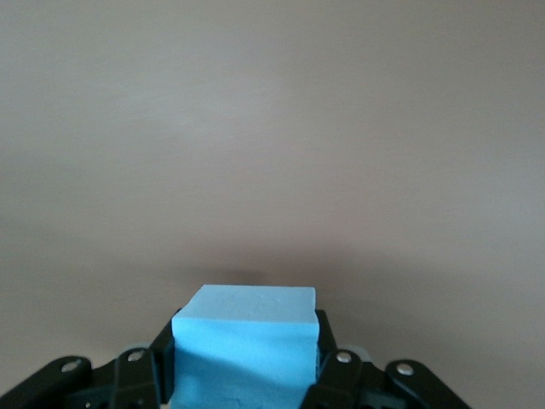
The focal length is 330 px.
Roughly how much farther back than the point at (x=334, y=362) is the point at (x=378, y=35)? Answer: I'd say 0.094 m.
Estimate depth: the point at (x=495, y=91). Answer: The camera is 0.207 m from the point at (x=495, y=91).
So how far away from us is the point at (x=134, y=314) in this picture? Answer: The camera is 0.213 m from the point at (x=134, y=314).
